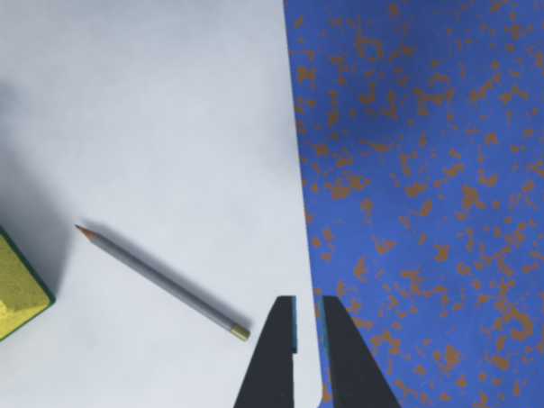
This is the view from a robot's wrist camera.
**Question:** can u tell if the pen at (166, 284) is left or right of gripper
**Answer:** It's left for the pen at (166, 284).

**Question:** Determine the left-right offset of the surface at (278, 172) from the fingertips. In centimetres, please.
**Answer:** That's 1.6 centimetres to the left.

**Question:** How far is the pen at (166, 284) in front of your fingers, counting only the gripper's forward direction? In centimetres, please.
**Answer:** 4.2 centimetres more.

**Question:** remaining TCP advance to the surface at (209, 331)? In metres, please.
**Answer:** Around 0.031 metres forward.

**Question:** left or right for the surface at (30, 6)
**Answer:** Should be left.

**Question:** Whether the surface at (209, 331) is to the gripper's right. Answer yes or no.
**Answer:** no

